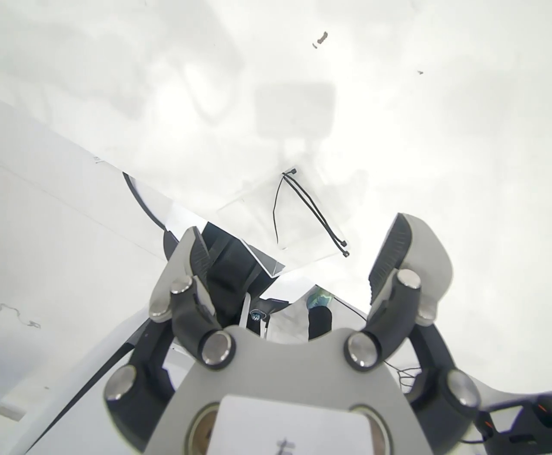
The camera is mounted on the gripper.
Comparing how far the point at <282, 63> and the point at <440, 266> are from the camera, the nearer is the point at <440, 266>.
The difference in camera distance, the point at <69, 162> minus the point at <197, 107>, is 33.6 in.
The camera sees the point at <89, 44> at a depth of 6.6 in.
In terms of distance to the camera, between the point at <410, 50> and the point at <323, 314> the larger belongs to the point at <323, 314>.
